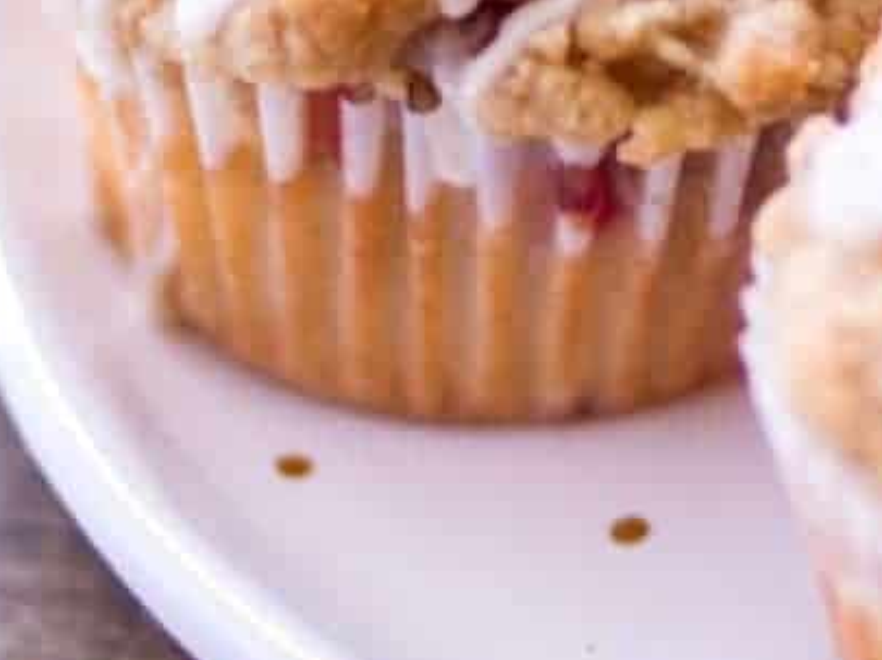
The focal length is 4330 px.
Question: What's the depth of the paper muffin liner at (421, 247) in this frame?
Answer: The scene depth at the paper muffin liner at (421, 247) is 31.9 cm.

